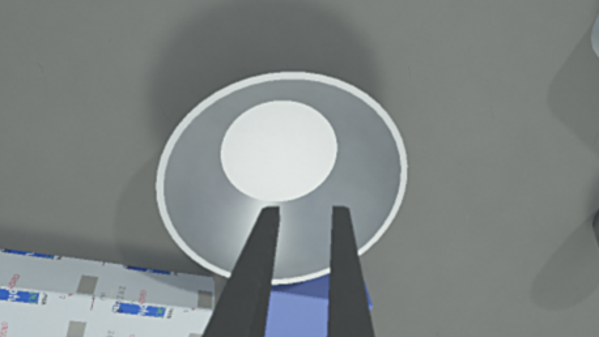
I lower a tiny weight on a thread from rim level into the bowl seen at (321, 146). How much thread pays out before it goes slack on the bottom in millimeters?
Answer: 34
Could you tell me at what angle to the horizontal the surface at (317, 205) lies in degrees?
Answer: 45
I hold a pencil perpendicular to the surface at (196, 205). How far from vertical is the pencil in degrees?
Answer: 52
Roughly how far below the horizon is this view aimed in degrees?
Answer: 57
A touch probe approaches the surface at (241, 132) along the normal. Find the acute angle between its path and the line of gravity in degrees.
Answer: 0
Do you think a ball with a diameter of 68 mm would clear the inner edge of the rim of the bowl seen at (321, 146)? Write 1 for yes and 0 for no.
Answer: 1
